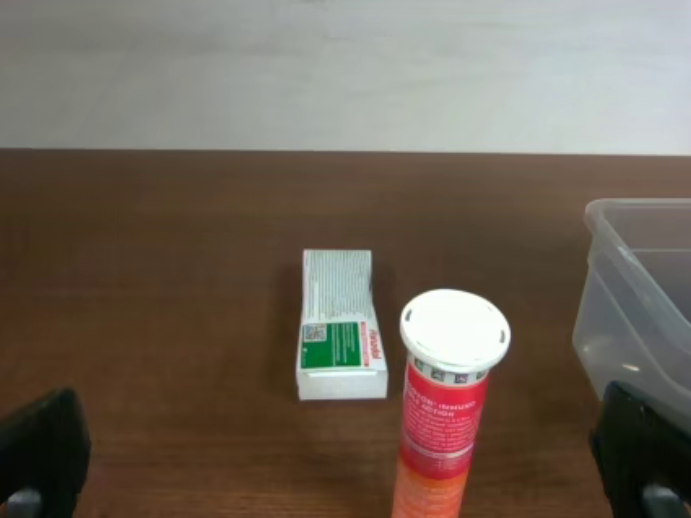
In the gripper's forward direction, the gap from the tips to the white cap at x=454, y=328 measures 0.06 metres.
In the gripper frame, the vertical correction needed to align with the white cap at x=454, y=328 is 0.03 metres down.
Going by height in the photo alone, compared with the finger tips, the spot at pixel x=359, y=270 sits higher.
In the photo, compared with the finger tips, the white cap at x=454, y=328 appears higher.
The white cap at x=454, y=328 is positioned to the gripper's right.
